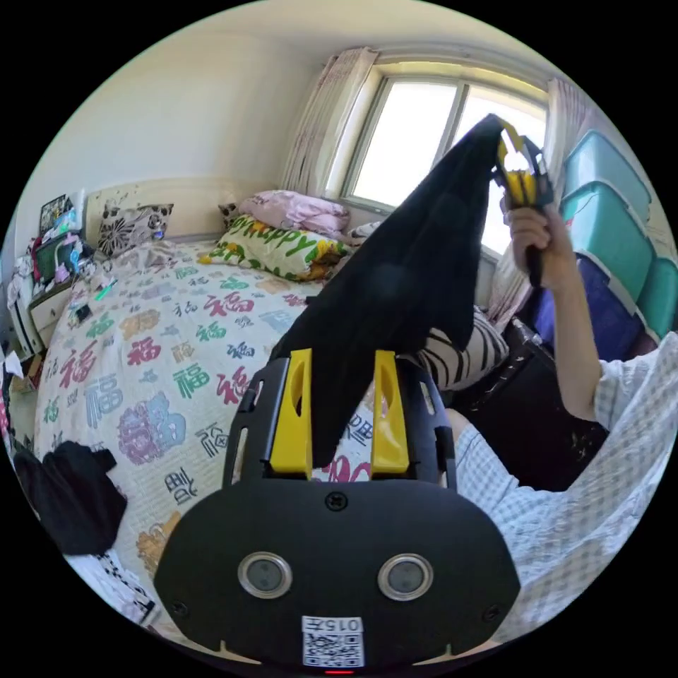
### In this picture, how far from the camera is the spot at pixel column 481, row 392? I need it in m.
0.674 metres or so.

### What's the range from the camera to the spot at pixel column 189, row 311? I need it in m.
The depth is 0.698 metres.

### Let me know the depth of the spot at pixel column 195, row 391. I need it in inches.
Approximately 17.8 inches.

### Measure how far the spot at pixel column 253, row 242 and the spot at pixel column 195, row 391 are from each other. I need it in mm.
About 1184 millimetres, straight-line.

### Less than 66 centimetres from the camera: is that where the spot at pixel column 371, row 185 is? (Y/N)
N

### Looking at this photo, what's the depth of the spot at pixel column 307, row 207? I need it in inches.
Maybe 47.2 inches.

